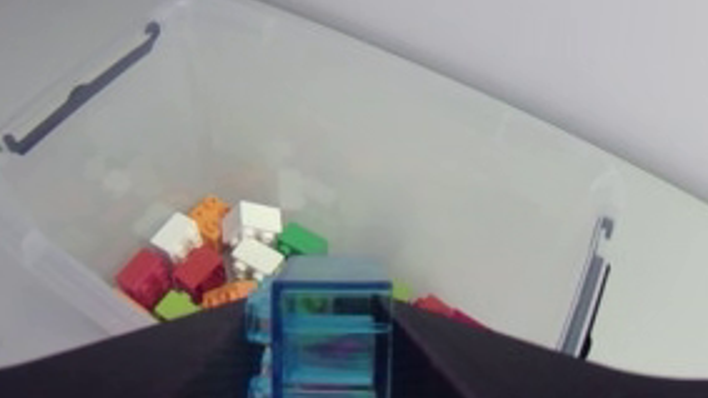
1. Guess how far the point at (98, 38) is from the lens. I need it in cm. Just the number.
57.9
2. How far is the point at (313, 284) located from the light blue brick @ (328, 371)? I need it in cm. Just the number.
1.5
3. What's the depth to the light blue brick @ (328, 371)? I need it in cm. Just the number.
9.1
